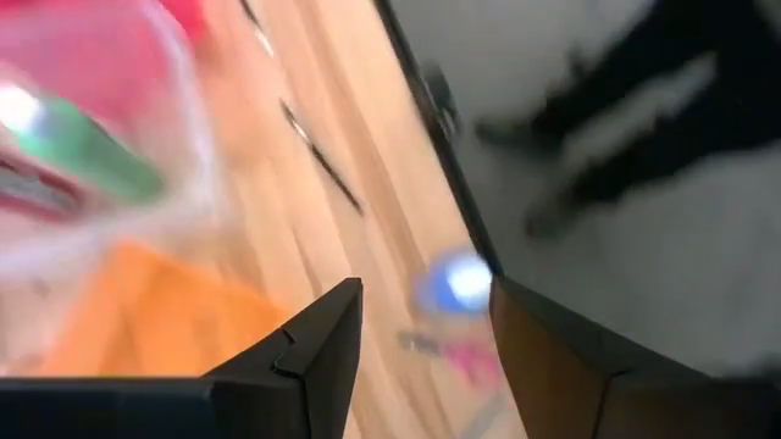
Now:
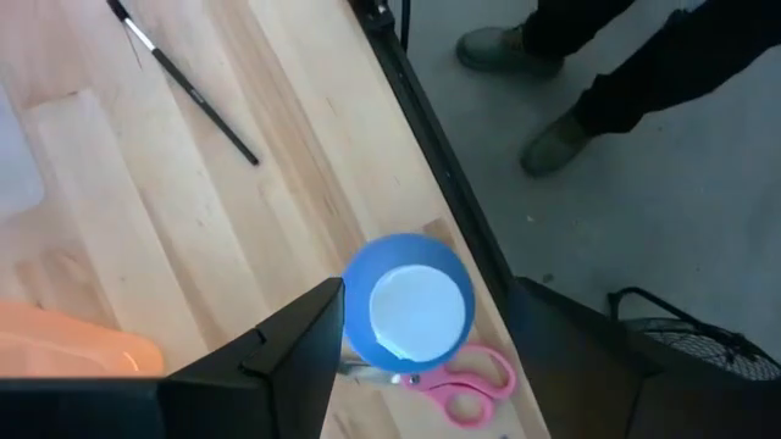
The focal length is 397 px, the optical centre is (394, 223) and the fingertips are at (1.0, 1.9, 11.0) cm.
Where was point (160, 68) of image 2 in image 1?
[310, 153]
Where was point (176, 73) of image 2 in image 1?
[318, 155]
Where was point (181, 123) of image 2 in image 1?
[319, 187]
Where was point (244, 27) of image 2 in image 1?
[359, 129]
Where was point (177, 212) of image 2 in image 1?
[311, 240]
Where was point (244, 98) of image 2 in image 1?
[355, 170]
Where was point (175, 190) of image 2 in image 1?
[311, 227]
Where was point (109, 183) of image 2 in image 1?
[273, 219]
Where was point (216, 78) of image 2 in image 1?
[341, 160]
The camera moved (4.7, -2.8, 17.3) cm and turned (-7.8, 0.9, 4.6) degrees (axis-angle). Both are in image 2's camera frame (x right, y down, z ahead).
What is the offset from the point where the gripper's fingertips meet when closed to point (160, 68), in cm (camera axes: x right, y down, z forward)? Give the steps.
In image 1: (310, 153)
Lens distortion: small
Corrected for the turn = (310, 153) rotated by (7.8, -0.9, -4.6) degrees = (293, 103)
Shift in x = 293 - 160 = 133 px
Pixels from centre = 293 - 394 = -101 px
Depth = (focal length · move right - pixels from centre · move ahead) / shift = (397 · 4.7 - (-101) · 17.3) / 133 = (1865.9 - (-1747.3)) / 133 = 3613.2 / 133 = 27.2 cm
Right of the camera ≈ -16.2 cm
Down from the camera ≈ -10.7 cm
From the fingertips = (right, down, depth) - fingertips = (-16.2, -10.7, 27.2) - (1.0, 1.9, 11.0) = (-17.2, -12.6, 16.2) cm
Between the fingers? no
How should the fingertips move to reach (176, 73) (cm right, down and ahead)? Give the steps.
In image 1: (318, 155)
Lens distortion: small
Corrected for the turn = (318, 155) rotated by (7.8, -0.9, -4.6) degrees = (301, 104)
Shift in x = 301 - 176 = 125 px
Pixels from centre = 301 - 394 = -93 px
Depth = (focal length · move right - pixels from centre · move ahead) / shift = (397 · 4.7 - (-93) · 17.3) / 125 = (1865.9 - (-1608.9)) / 125 = 3474.8 / 125 = 27.8 cm
Right of the camera ≈ -15.5 cm
Down from the camera ≈ -10.6 cm
From the fingertips = (right, down, depth) - fingertips = (-15.5, -10.6, 27.8) - (1.0, 1.9, 11.0) = (-16.5, -12.5, 16.8) cm
Between the fingers? no
